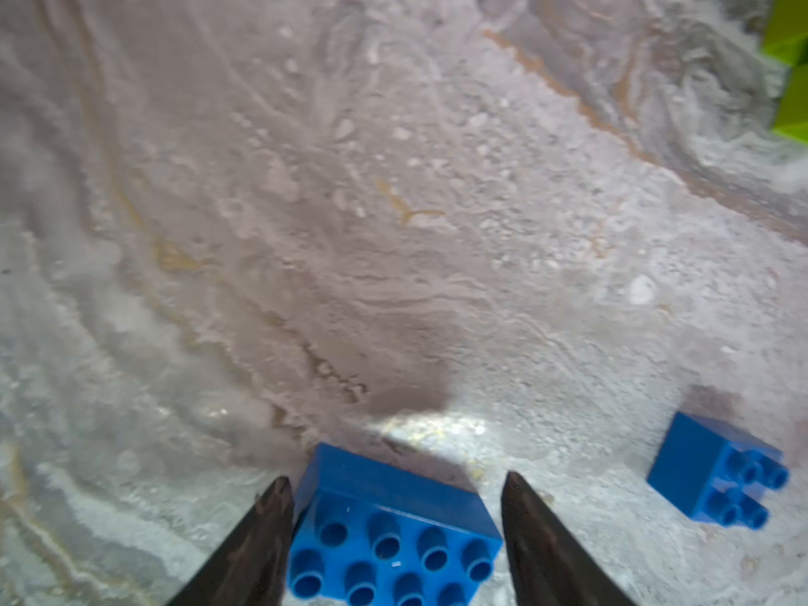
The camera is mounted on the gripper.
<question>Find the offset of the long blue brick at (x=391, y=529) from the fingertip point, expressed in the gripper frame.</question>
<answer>Looks like 0.2cm left, 0.6cm down and 0.6cm back.</answer>
